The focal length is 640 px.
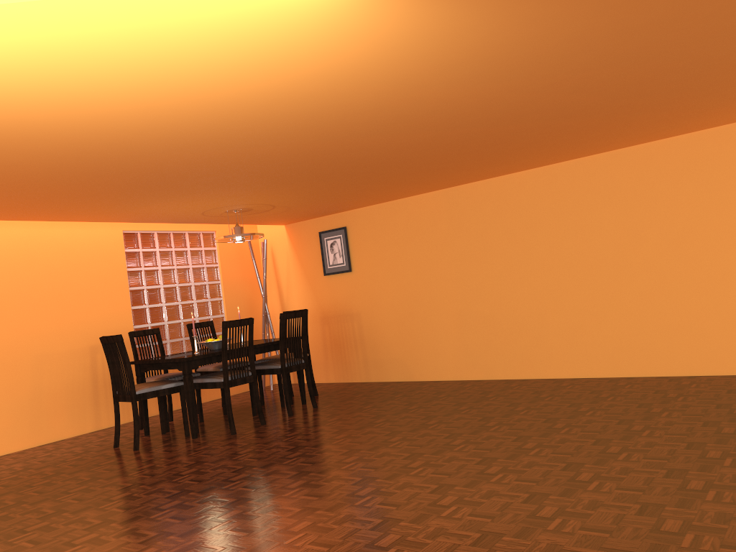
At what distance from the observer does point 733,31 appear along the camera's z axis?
250 cm

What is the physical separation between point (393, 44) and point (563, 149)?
2661 millimetres

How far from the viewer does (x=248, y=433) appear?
4.48m

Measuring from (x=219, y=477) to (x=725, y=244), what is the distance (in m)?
3.64

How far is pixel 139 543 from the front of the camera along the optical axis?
99.1 inches

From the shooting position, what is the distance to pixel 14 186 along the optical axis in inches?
142

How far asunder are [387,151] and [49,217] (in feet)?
8.56

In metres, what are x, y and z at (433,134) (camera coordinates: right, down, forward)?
(0.37, -0.80, 3.58)

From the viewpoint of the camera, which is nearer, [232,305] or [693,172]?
[693,172]

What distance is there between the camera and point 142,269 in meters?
5.95

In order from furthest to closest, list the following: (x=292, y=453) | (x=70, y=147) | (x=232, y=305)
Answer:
1. (x=232, y=305)
2. (x=292, y=453)
3. (x=70, y=147)

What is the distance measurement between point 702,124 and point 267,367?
11.8 feet

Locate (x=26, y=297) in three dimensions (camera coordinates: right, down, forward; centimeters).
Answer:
(-271, 17, 506)

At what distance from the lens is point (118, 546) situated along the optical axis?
8.24 ft

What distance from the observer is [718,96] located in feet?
11.6

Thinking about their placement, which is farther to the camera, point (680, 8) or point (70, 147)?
point (70, 147)

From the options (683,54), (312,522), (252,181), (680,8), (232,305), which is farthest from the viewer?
(232,305)

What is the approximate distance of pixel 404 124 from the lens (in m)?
3.30

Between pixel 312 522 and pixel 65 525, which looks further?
pixel 65 525

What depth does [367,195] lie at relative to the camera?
5542 millimetres

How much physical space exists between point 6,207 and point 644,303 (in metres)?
4.48

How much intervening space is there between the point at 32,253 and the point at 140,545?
344cm

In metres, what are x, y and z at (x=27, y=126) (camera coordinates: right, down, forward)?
(-1.39, -0.61, 2.60)
